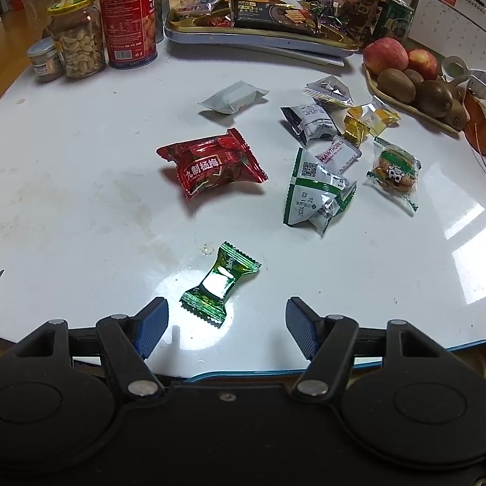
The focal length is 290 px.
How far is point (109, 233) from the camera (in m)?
0.227
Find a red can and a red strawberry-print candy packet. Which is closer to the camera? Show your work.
Red can: at (128, 5), depth ≈ 25.8 cm
Red strawberry-print candy packet: at (214, 161), depth ≈ 22.2 cm
Depths: 22.2 < 25.8
Closer: red strawberry-print candy packet
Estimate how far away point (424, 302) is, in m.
0.220
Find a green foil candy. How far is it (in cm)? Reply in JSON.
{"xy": [203, 300], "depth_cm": 20.0}
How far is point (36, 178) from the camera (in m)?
0.247
